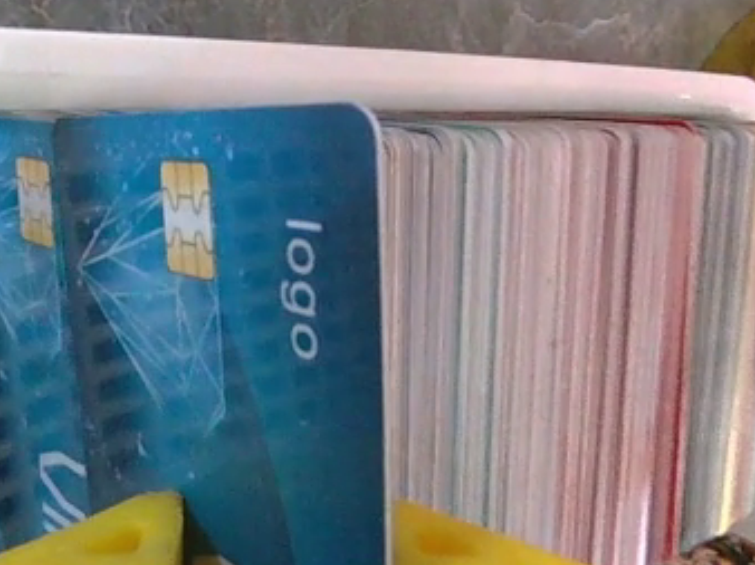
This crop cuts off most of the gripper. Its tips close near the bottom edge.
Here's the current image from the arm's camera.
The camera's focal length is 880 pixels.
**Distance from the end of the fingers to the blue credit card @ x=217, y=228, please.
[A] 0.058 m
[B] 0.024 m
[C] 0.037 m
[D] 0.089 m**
C

